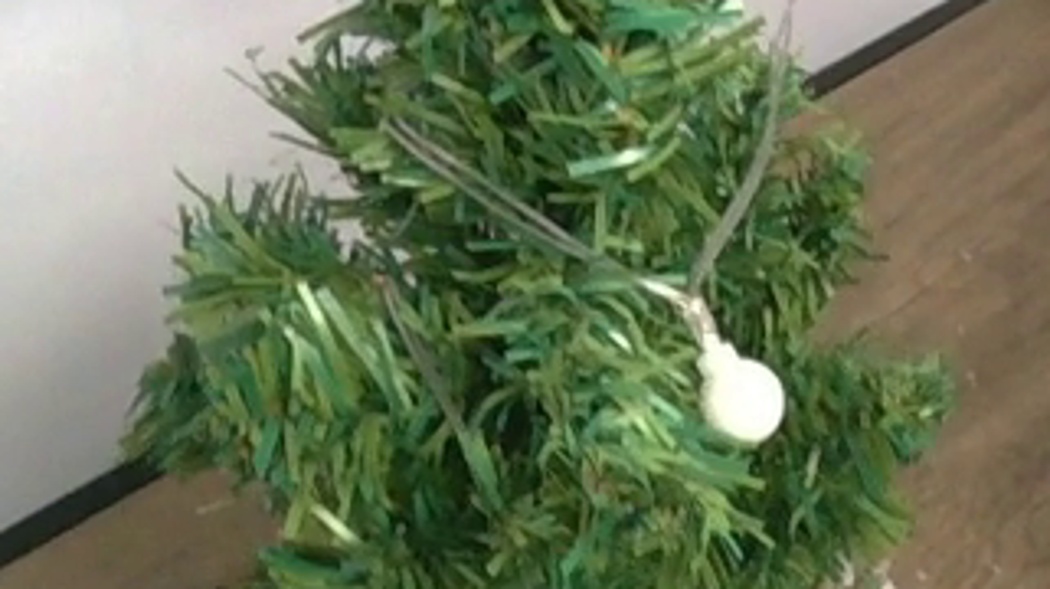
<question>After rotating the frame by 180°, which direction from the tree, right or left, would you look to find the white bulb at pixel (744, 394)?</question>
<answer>left</answer>
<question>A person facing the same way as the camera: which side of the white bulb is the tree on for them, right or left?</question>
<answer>left</answer>
